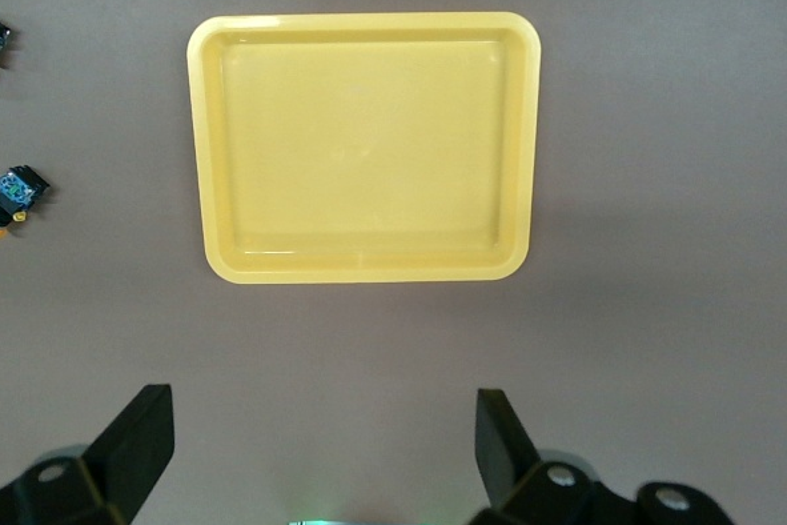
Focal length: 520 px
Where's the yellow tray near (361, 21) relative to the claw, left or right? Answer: right
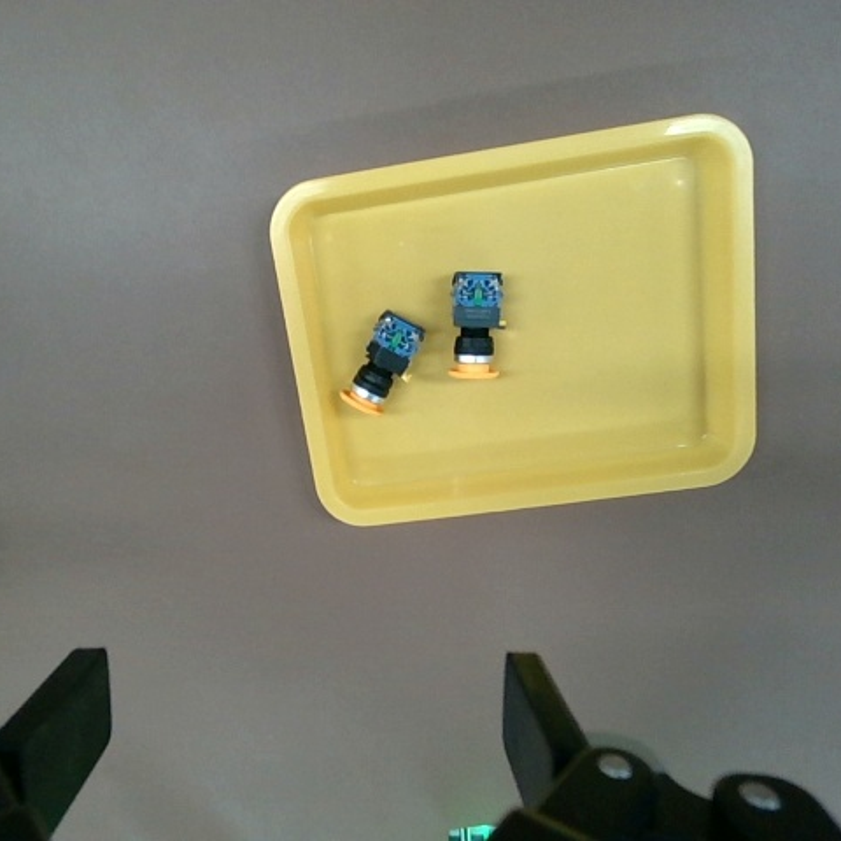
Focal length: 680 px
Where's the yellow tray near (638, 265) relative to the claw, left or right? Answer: right
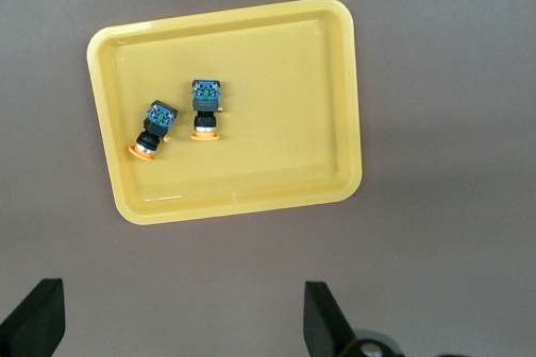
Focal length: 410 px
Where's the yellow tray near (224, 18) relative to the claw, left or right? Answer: right
